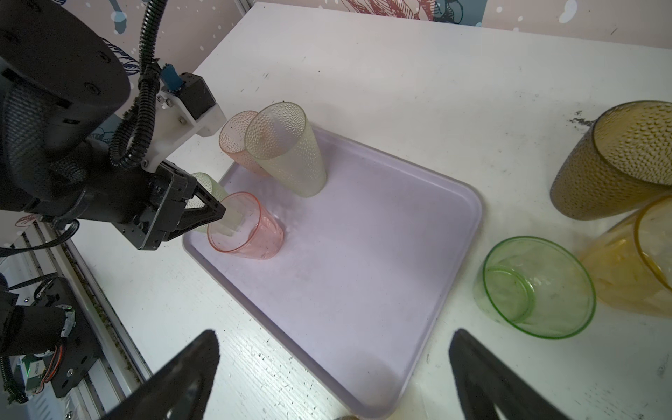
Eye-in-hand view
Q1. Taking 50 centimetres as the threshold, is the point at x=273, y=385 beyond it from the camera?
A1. no

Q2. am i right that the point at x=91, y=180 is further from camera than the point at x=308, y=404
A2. no

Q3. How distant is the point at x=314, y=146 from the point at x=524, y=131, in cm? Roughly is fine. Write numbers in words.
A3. twenty-eight centimetres

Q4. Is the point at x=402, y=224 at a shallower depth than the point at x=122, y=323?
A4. yes

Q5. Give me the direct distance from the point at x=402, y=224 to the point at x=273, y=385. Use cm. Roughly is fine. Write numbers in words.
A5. twenty-four centimetres

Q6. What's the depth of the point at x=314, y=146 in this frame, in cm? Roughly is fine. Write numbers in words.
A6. twenty-nine centimetres

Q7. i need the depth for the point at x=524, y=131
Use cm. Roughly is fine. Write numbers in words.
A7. thirty-one centimetres

